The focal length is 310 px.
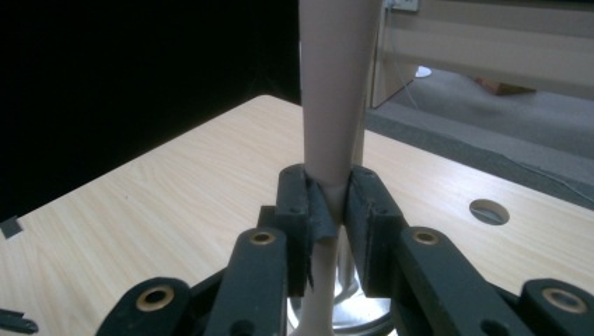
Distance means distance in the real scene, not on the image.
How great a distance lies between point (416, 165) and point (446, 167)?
0.048 metres

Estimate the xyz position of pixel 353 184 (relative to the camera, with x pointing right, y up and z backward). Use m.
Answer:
(0.017, -0.005, -0.093)

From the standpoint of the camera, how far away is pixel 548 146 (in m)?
1.709

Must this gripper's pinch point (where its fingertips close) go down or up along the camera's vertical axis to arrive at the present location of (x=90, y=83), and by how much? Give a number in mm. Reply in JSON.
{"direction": "up", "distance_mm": 223}

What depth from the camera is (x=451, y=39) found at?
158.7 centimetres

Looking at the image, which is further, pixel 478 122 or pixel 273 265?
pixel 478 122

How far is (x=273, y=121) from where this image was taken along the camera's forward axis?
2.136 feet

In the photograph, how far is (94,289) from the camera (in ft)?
1.203

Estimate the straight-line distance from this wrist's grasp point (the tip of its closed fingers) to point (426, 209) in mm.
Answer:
373

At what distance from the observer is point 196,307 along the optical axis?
62 millimetres

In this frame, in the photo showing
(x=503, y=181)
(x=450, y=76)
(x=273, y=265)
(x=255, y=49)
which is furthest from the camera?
(x=450, y=76)

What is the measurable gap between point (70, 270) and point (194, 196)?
0.593 ft

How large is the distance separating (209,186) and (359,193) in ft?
1.445

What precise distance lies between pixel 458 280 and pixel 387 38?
196.5cm

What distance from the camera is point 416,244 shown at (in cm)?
6.8

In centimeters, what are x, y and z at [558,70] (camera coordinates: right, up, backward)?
(120.9, 44.9, -139.7)

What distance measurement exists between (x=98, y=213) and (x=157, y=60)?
0.592 m

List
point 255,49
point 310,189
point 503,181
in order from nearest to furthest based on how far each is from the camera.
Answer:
1. point 310,189
2. point 503,181
3. point 255,49

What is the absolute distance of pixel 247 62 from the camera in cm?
120.5

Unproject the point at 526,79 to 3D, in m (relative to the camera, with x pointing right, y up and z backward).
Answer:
(1.131, 0.437, -1.488)

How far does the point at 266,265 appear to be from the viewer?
0.062 meters

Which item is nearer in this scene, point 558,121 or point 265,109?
point 265,109

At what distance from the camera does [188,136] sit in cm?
62.2

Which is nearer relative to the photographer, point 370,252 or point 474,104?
point 370,252

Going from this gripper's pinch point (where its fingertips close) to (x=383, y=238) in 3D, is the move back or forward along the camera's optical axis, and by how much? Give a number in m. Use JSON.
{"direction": "back", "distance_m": 0.037}

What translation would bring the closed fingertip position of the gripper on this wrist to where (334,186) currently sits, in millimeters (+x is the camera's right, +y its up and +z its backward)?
(3, 1, 17)

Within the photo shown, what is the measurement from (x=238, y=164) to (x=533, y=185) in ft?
5.201
